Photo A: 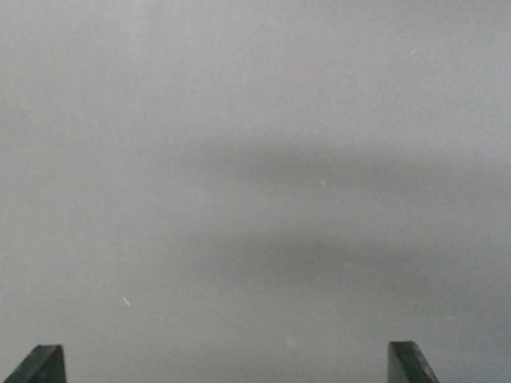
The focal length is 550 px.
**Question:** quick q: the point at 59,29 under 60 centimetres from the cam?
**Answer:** yes

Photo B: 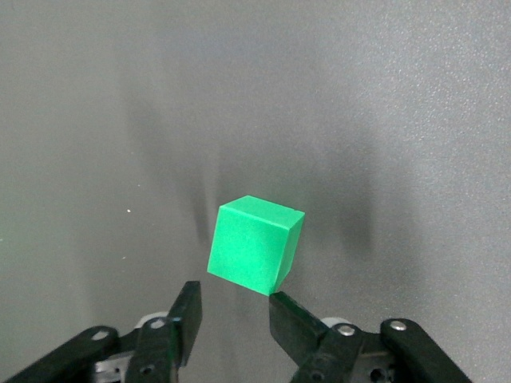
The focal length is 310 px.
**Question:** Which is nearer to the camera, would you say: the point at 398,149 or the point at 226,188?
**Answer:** the point at 398,149

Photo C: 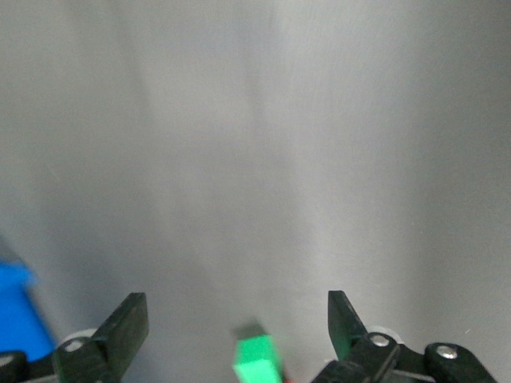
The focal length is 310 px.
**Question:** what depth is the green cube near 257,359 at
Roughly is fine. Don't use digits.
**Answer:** thirty-one centimetres

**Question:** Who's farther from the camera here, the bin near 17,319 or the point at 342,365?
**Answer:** the bin near 17,319

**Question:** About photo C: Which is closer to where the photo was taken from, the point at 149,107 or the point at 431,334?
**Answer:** the point at 149,107

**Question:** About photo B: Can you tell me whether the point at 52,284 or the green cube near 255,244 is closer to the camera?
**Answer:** the green cube near 255,244

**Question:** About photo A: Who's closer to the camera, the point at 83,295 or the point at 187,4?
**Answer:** the point at 187,4

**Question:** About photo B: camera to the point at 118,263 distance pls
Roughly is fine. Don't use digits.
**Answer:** twenty-two centimetres

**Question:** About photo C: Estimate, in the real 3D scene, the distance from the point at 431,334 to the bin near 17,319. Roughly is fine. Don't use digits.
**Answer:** forty-four centimetres

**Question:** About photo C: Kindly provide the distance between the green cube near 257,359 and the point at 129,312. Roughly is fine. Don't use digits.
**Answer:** twenty-two centimetres

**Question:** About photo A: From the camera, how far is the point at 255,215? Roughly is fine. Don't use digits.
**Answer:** fifty centimetres

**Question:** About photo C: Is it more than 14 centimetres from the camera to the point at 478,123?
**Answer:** yes

